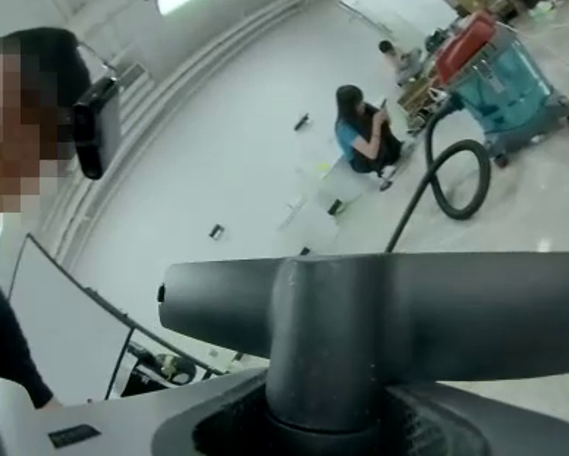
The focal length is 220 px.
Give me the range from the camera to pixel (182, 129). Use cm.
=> 266.3 cm.
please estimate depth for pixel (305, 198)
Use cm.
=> Roughly 194.3 cm.
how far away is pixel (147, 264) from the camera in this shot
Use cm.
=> Looks like 244.7 cm.
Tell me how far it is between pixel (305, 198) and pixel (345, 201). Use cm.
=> Estimated: 70.4 cm.
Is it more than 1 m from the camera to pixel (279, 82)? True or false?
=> True.
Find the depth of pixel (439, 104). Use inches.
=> That's 53.3 in.
